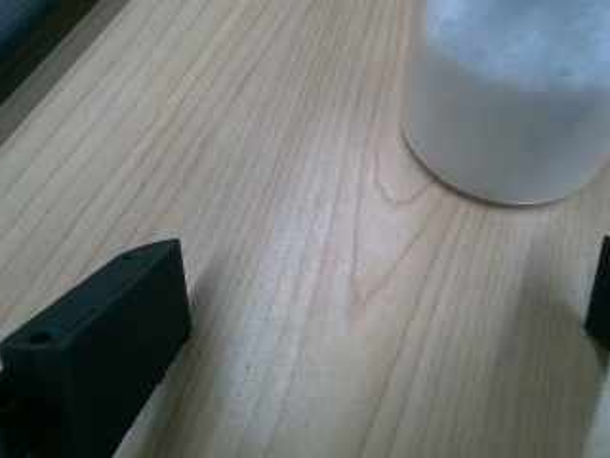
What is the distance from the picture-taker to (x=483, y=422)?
89mm

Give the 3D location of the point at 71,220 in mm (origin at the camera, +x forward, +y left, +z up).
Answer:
(122, 65, 2)

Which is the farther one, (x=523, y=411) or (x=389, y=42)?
(x=389, y=42)

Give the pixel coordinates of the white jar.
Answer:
[513,105]

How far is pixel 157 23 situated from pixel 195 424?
5.41 inches

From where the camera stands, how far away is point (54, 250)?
0.118 m

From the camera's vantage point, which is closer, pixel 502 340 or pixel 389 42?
pixel 502 340

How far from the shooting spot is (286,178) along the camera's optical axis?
0.402 ft

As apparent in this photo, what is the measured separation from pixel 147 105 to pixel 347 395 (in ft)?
0.355

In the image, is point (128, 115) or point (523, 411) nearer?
point (523, 411)

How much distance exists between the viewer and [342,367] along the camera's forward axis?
0.320ft

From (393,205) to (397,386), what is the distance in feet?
0.158

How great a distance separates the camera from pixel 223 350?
0.334 ft

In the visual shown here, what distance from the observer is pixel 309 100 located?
0.135 meters

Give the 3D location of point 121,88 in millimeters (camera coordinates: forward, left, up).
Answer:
(143, 61, 47)

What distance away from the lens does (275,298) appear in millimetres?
106

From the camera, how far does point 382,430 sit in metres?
0.090

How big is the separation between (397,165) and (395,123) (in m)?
0.016
